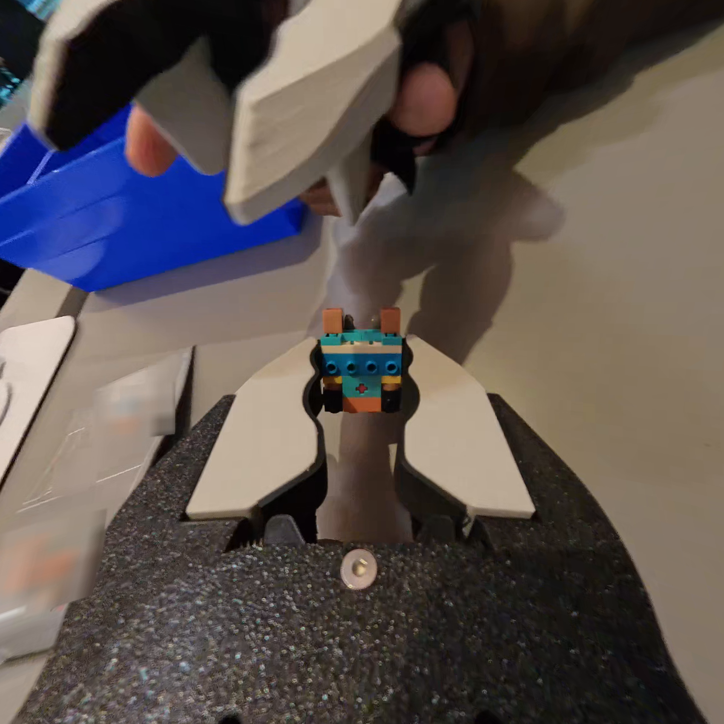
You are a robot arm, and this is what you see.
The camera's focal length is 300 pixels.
**Question:** How much distance separates the camera from the surface at column 691, row 326?
**Answer:** around 5.2 inches

**Question:** Which has the larger depth value, the surface at column 22, row 304 or the surface at column 88, row 357?
**Answer:** the surface at column 22, row 304

**Question:** Need to know the nearer one: the surface at column 501, row 529 or the surface at column 688, row 157.
**Answer:** the surface at column 501, row 529

**Question:** I want to know how far the surface at column 65, row 279 is from the camera.
**Answer:** around 12.1 inches

**Question:** Measure the straight-line distance from the surface at column 688, row 157 to the surface at column 501, row 529.
**Answer:** around 8.9 inches

**Question:** How far is it from the surface at column 691, row 326 over to the surface at column 22, row 304?
**Answer:** around 24.9 inches

**Question:** Camera distance of the surface at column 552, row 434?
**Answer:** around 5.3 inches

